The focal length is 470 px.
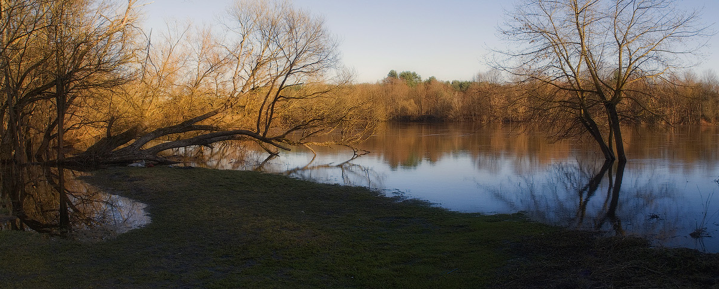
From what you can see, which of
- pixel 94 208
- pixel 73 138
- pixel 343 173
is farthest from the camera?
pixel 73 138

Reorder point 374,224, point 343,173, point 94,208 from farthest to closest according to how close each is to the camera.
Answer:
point 343,173 > point 94,208 > point 374,224

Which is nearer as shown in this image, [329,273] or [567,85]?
[329,273]

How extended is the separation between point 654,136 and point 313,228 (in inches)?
1243

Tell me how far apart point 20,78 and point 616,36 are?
20.2 m

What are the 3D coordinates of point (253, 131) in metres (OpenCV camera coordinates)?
(-4.53, -0.56, 20.57)

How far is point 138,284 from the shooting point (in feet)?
16.6

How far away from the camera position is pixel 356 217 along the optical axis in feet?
27.6

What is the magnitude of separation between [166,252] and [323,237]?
2.10 m

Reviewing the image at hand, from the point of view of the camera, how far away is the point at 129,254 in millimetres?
6128

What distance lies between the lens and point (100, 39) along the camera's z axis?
50.2 ft

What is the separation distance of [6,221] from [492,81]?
721 inches

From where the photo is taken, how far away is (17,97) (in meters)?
15.2

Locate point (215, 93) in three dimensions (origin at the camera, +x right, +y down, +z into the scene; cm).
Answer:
(-654, -234, 2181)

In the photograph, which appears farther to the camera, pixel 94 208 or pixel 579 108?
pixel 579 108

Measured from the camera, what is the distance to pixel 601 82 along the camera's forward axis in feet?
55.1

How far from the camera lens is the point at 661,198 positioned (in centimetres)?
1078

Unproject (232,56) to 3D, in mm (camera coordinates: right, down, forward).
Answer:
(-5681, -3958, 21531)

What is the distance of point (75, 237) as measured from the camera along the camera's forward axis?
7.16 metres

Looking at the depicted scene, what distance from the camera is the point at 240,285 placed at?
16.6 feet

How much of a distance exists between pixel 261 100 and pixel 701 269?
63.7ft

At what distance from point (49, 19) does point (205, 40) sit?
7463 mm

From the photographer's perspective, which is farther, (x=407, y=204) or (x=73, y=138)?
(x=73, y=138)
